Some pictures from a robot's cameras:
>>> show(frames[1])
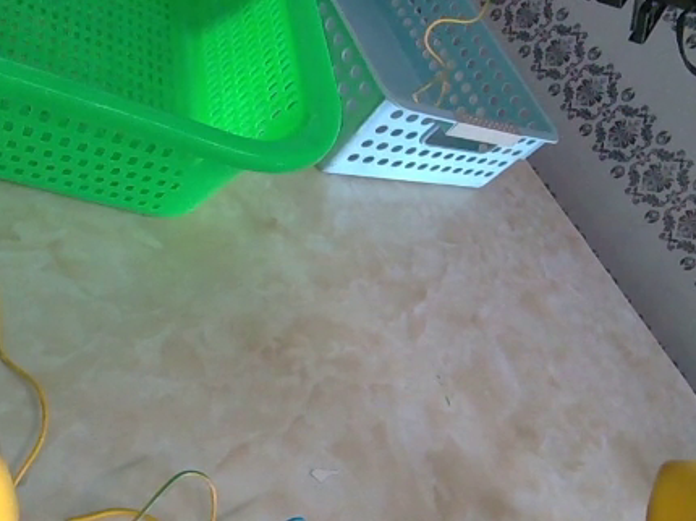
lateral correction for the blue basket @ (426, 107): Right
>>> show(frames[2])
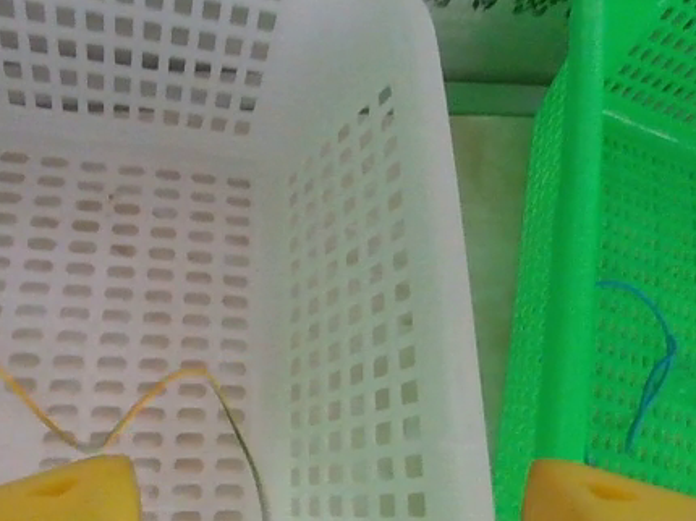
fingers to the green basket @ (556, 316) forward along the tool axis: 4.3 inches
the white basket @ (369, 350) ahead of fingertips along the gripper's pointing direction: 4.0 inches
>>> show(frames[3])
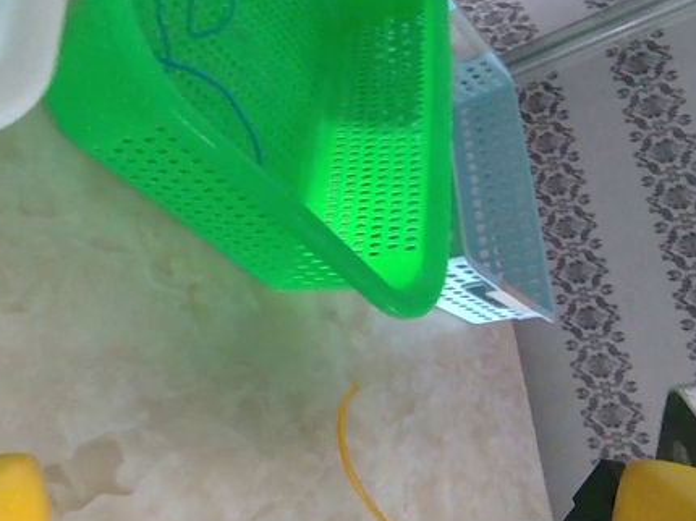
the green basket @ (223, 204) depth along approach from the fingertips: 8.5 inches
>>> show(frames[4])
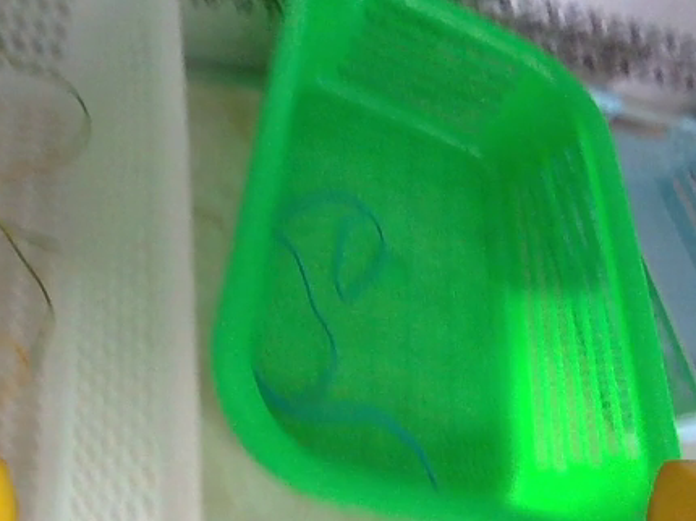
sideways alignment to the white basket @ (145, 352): Left: 2.9 inches
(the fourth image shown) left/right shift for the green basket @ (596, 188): Right: 7.5 inches
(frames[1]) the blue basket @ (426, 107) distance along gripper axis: 13.3 inches
